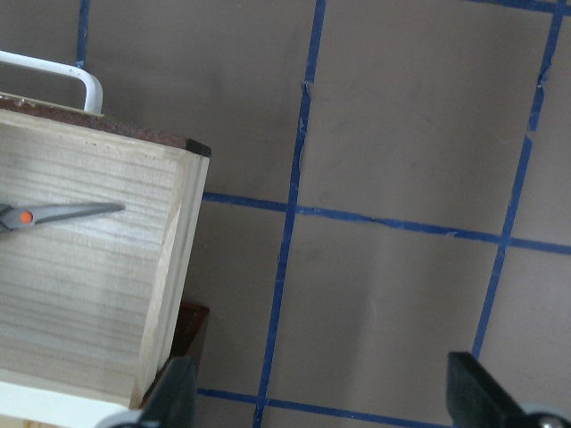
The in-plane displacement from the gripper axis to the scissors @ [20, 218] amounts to 24.1 centimetres left and 3.7 centimetres up.
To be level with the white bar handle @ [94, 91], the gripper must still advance 16.7 centimetres.
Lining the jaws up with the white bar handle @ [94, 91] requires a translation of 16.0 centimetres left and 13.7 centimetres up.
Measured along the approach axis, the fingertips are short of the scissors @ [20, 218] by 19.7 centimetres.
